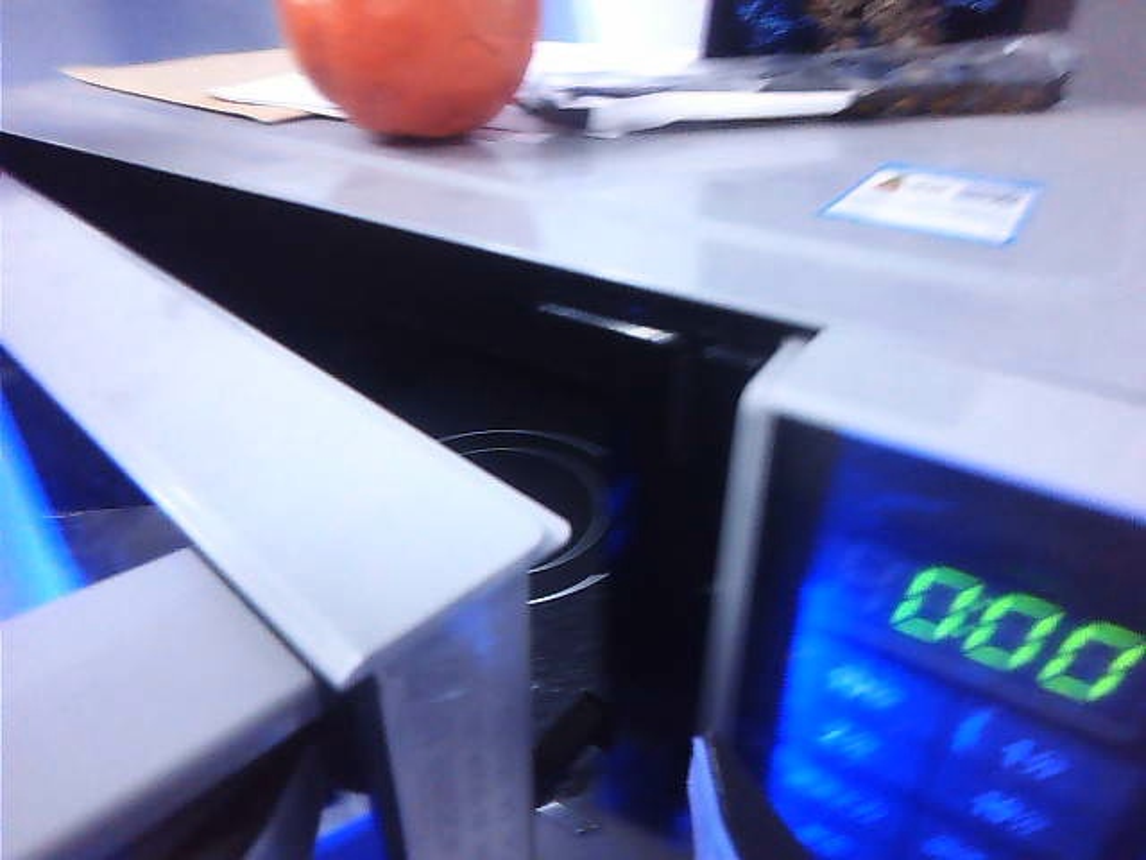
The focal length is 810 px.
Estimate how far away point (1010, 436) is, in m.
0.129
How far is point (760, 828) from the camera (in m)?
0.081
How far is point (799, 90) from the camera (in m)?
0.310
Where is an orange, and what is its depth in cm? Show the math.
Position in the image: (414, 61)
Edges: (299, 69), (527, 69)
Span in pixels = 527 - 299 = 228 px
True span ~ 6.8 cm
Distance from the camera = focal length * true span / span in pixels = 810 * 6.8 / 228 = 24.2 cm
